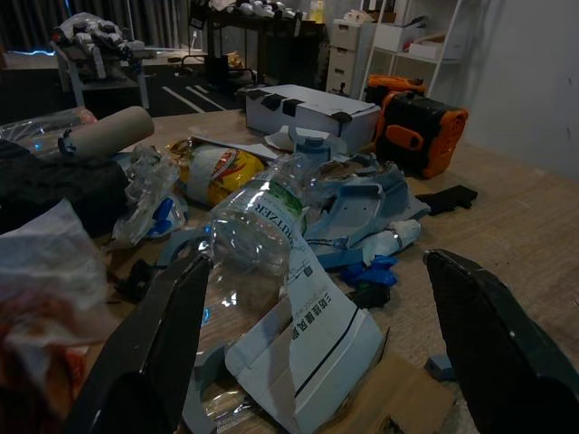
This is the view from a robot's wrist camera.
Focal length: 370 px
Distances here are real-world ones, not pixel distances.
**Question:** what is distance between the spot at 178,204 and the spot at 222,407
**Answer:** Roughly 7.0 inches.

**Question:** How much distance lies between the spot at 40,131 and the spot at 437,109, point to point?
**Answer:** approx 17.0 inches

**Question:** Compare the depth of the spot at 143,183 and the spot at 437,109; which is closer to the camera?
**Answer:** I'd say the spot at 143,183.

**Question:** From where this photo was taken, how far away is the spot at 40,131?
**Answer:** I'd estimate 15.3 inches.

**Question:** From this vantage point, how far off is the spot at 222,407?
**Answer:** About 6.8 inches.

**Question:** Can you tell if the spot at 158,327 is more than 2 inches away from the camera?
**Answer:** yes

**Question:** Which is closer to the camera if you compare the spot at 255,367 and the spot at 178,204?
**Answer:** It looks like the spot at 255,367 is nearer.

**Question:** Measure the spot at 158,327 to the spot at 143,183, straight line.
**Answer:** About 8.3 inches apart.

